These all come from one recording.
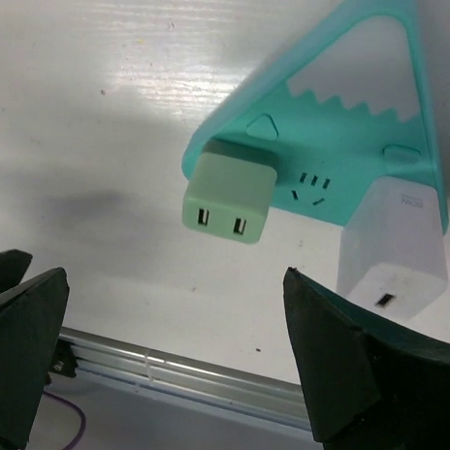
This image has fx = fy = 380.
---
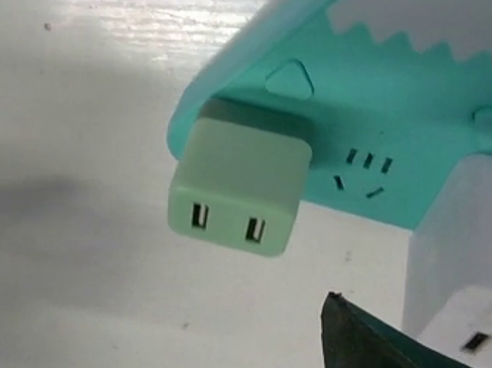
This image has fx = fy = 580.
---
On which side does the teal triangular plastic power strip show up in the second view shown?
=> Right
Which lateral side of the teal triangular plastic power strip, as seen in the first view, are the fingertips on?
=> Left
